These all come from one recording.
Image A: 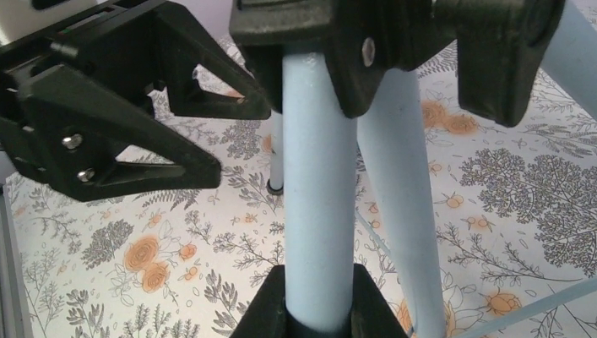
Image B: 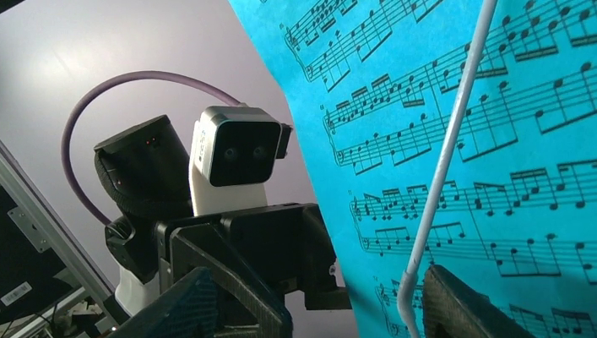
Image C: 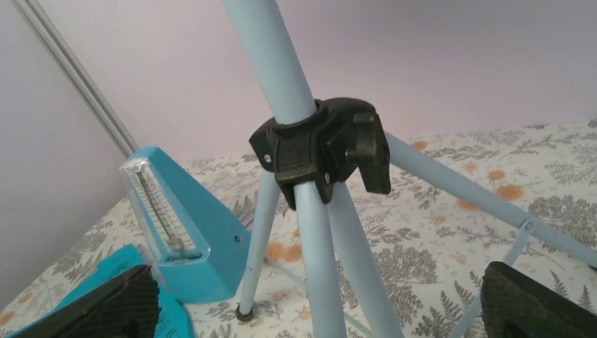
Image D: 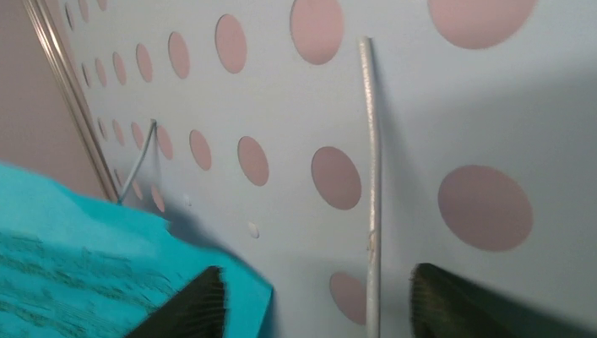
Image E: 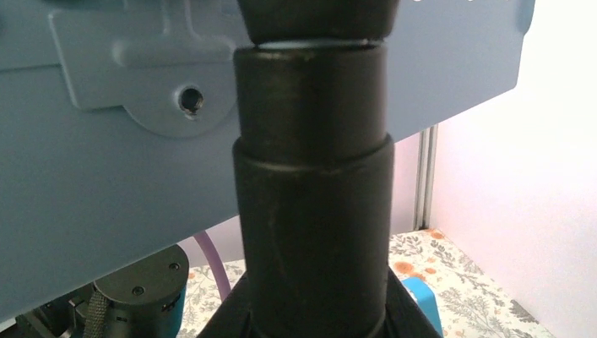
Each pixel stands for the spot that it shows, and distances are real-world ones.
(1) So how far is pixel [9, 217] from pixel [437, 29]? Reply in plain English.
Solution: ~145 millimeters
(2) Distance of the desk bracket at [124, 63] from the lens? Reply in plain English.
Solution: 73 millimeters or so.
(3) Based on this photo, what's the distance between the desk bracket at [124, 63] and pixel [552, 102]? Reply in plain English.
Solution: Around 623 millimeters, point to point.
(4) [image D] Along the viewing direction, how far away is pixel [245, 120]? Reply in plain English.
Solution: I'd say 134 millimeters.
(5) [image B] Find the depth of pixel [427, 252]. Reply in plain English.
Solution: The depth is 130 millimeters.
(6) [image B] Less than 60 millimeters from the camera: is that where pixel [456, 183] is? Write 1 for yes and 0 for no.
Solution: 0
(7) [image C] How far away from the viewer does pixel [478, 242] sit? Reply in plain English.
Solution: Depth: 395 millimeters.
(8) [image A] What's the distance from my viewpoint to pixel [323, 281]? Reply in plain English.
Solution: About 62 millimeters.
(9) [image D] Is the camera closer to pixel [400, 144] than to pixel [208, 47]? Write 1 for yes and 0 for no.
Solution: 1
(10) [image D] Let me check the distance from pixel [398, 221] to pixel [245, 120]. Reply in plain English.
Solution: 69 millimeters
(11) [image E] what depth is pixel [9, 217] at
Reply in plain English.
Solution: I'd say 69 millimeters.
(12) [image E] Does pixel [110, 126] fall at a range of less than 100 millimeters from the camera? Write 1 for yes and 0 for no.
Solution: 1
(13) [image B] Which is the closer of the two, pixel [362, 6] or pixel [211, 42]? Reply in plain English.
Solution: Should be pixel [362, 6].
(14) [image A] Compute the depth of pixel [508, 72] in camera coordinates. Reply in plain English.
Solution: That's 59 millimeters.
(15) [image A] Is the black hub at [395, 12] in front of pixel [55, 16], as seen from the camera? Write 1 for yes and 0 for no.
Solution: 1
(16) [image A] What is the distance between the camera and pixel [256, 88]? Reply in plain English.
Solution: It's roughly 196 millimeters from the lens.
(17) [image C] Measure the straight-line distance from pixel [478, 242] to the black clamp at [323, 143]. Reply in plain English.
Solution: Close to 318 millimeters.
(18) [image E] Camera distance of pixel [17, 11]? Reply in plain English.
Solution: About 62 millimeters from the camera.
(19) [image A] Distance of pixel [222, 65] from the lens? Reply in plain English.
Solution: Approximately 194 millimeters.
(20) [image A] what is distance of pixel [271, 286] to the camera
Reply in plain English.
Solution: I'd say 79 millimeters.
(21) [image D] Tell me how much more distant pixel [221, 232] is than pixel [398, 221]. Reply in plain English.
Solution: Pixel [221, 232] is 94 millimeters farther back.
